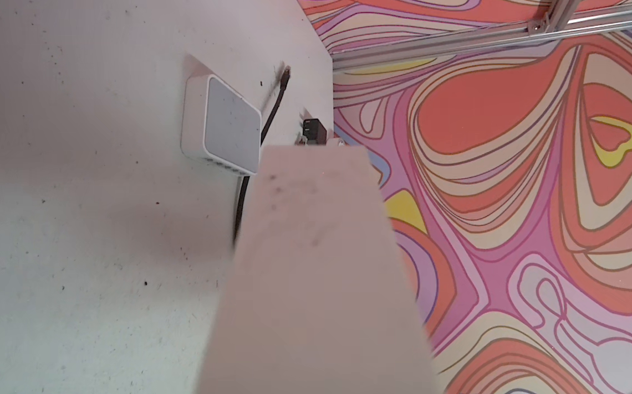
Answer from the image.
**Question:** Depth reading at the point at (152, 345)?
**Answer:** 281mm.

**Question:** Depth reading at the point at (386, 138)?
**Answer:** 814mm.

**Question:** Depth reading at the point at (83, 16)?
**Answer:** 222mm.

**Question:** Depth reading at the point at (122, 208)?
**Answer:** 253mm.

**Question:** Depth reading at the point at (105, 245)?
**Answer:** 240mm.

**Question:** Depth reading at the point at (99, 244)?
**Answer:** 237mm.

